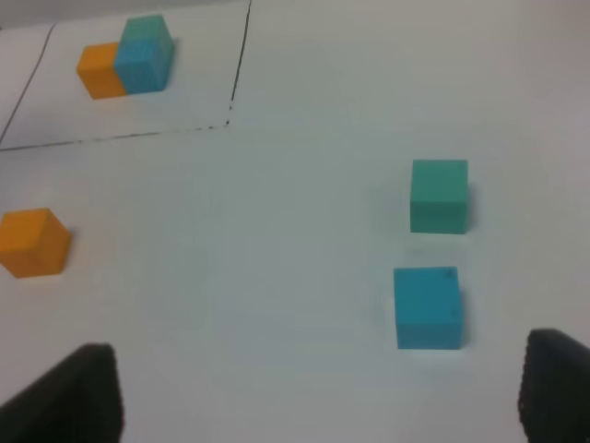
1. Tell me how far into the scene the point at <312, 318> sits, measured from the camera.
39.5 cm
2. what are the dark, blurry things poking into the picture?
they look like the fingers of the gripper holding the camera.
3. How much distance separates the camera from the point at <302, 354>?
38.0 cm
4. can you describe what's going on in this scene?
a few colored blocks in orange, green and blue sit on a pale, plain surface. some are grouped together inside a area marked with dark lines at the top left, while the others are spread out. the dark, blurry tips of a gripper show at the lower left and right edges.
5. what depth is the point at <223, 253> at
44.4 cm
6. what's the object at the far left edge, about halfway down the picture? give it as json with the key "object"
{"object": "orange block"}
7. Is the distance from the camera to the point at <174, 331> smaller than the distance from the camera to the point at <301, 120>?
Yes
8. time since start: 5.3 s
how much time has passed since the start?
5.3 seconds
